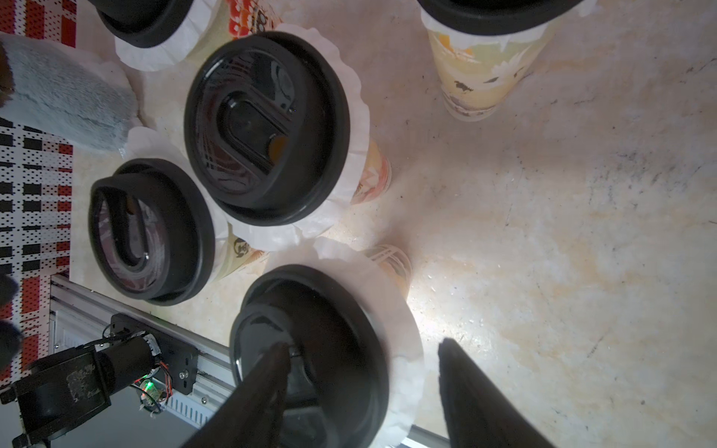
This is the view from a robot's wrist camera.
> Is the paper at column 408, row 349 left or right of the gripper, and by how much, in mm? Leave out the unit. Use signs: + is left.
-21
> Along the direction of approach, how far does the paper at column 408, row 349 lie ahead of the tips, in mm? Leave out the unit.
17
